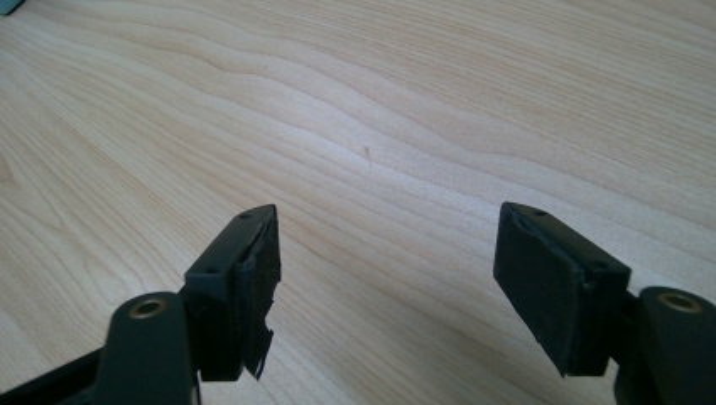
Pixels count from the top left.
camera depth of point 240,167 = 164 mm
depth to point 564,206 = 131 mm
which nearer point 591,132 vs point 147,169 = point 591,132
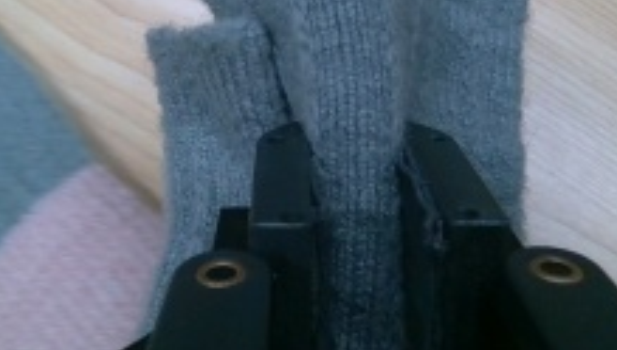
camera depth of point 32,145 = 186 mm
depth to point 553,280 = 69 mm
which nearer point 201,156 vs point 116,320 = point 201,156
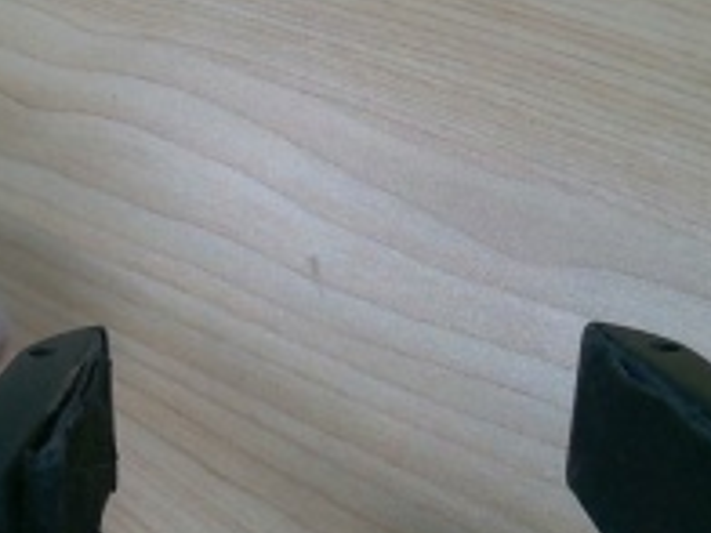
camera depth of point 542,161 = 172 mm
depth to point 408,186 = 174 mm
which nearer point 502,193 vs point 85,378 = point 85,378
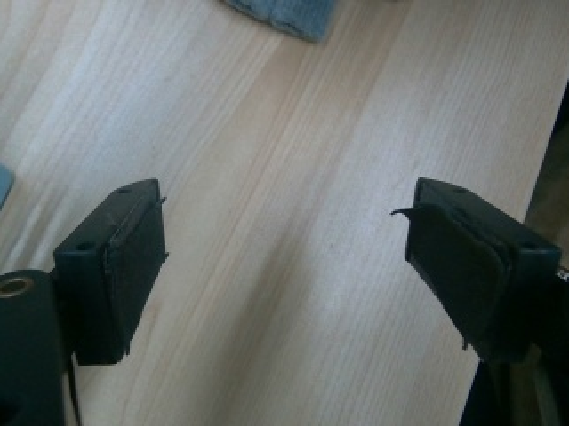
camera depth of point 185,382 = 140 mm
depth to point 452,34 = 183 mm
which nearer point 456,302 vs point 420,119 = point 456,302
